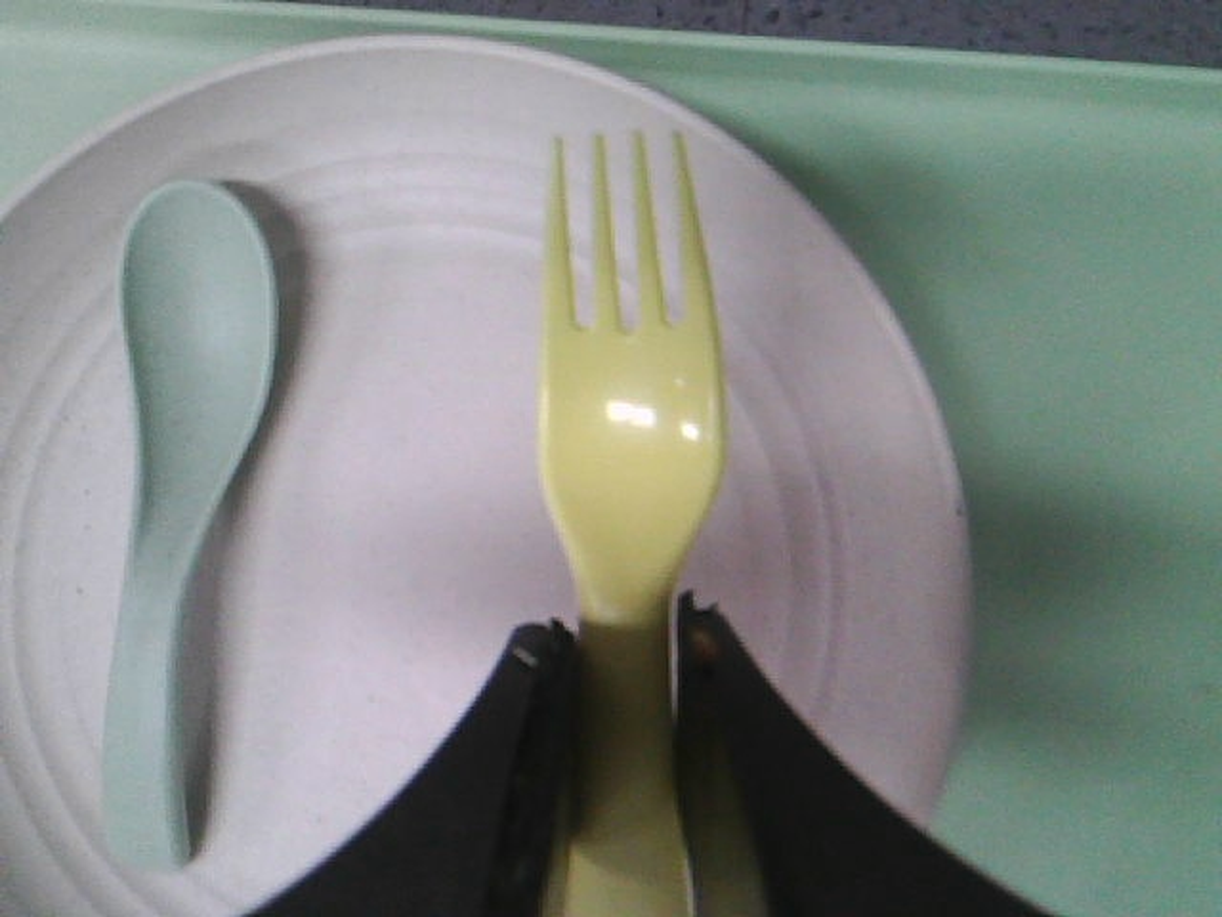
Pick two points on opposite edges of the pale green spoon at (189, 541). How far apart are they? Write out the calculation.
True span ≈ 14.4 cm
Edges: (177, 863), (203, 182)
Span in pixels = √((203 − 177)² + (863 − 182)²) = 681 px
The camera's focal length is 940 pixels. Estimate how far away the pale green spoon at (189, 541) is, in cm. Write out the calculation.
Distance from the camera = focal length × true span / span in pixels = 940 × 14.4 / 681 = 19.9 cm
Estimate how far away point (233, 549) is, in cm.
21.4
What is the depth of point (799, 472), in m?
0.208
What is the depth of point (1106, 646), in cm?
20.7
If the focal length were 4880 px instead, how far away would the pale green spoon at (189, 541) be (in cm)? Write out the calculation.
Distance from the camera = focal length × true span / span in pixels = 4880 × 14.4 / 681 = 103.2 cm
